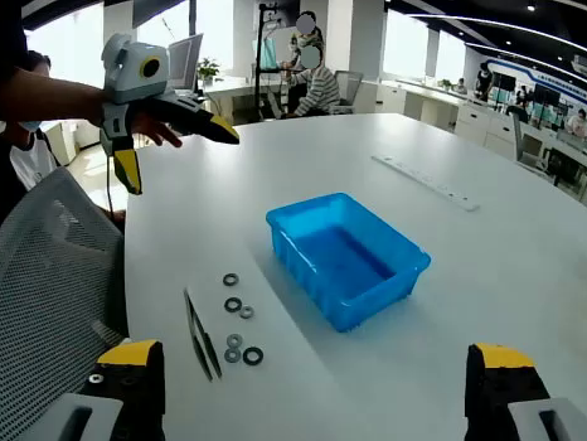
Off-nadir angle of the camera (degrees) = 56
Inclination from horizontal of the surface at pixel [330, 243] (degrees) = 3
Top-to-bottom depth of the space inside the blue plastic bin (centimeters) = 5.1
